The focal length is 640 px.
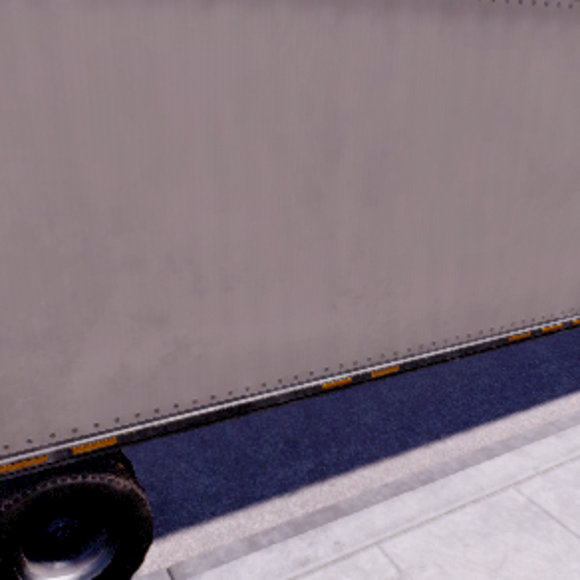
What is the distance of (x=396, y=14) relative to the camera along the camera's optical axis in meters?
3.88

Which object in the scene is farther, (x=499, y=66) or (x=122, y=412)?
(x=499, y=66)

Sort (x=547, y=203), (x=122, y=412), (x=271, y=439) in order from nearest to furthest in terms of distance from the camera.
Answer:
(x=122, y=412)
(x=547, y=203)
(x=271, y=439)

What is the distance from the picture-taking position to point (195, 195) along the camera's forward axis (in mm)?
3677

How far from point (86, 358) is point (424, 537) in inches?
99.0

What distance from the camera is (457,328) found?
195 inches

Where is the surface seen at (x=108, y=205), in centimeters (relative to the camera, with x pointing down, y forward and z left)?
(-43, 348, 94)

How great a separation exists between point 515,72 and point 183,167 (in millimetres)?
2446

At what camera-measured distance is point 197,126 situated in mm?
3564

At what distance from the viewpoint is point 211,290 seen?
390cm

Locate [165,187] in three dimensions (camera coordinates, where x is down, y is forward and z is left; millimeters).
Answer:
(-546, 3589, 664)

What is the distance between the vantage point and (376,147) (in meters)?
4.10

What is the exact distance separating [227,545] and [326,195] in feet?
8.44

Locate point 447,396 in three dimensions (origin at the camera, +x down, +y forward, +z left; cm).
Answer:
(113, 652, -168)

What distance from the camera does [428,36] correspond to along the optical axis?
4.02 m

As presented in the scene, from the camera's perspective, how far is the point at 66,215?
11.2ft

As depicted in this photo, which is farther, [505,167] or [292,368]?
[505,167]

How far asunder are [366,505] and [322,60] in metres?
3.23

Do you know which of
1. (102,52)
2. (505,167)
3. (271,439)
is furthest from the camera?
(271,439)

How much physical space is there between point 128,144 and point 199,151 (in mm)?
384

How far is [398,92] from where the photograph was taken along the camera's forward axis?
13.3 feet

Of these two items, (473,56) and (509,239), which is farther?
(509,239)

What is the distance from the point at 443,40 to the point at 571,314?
109 inches
